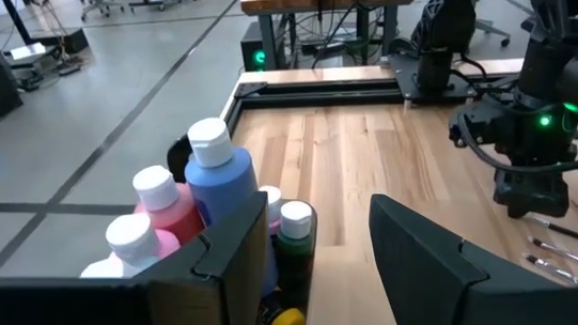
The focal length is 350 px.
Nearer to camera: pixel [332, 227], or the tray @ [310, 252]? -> The tray @ [310, 252], by the look of it.
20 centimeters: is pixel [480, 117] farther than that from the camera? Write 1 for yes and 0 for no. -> 1
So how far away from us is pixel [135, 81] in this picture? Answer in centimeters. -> Somewhere near 309.8 centimeters.
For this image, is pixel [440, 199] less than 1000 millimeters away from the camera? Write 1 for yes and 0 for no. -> 1
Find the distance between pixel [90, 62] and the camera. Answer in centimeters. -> Maybe 361.7 centimeters.
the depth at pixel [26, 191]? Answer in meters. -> I'd say 1.943 meters.
